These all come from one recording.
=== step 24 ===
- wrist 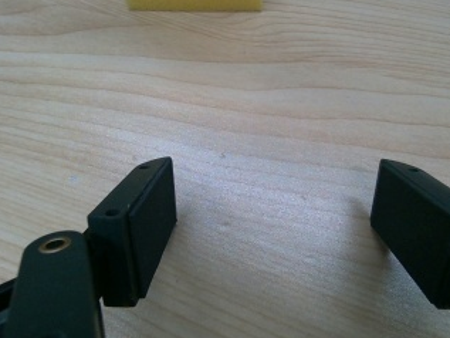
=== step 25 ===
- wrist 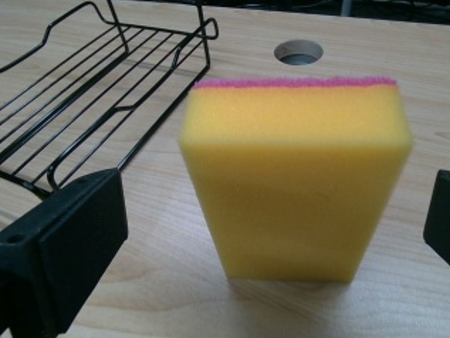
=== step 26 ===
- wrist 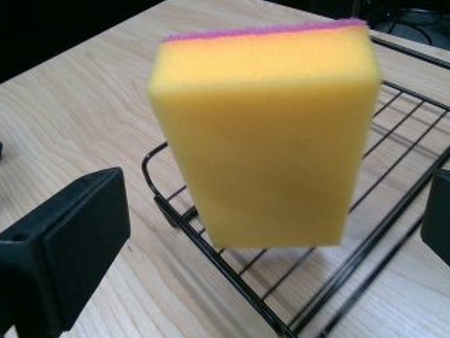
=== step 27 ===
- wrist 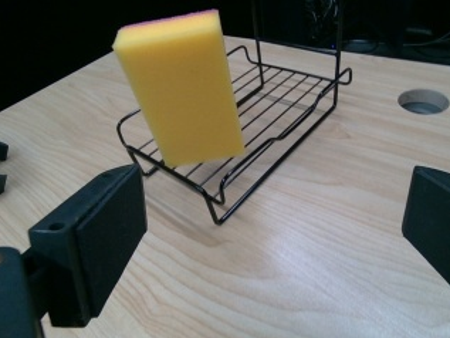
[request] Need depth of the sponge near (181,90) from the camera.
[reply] Somewhere near 22.0 cm.
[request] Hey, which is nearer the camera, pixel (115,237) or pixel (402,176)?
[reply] pixel (115,237)
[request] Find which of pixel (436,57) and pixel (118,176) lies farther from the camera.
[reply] pixel (436,57)
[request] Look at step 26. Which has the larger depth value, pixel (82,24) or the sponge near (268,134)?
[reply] Pixel (82,24) is deeper.
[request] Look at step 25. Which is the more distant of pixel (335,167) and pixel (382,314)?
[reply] Pixel (382,314) is the more distant one.
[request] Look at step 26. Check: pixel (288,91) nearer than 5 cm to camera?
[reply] Nope.
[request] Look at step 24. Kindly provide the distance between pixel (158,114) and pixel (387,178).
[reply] They're about 9.0 cm apart.
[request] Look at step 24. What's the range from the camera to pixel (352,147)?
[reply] 11.6 cm or so.
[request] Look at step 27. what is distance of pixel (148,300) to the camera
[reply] Around 22.6 cm.
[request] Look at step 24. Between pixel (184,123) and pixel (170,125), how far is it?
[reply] They're about 0.5 cm apart.
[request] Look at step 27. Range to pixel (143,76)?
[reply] 21.2 cm.
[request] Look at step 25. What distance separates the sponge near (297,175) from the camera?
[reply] Approximately 9.8 cm.
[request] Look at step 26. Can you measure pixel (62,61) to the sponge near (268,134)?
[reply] Roughly 42.6 cm.
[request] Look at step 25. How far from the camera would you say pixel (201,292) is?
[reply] Roughly 17.3 cm from the viewpoint.
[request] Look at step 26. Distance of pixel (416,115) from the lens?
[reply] Estimated at 25.6 cm.
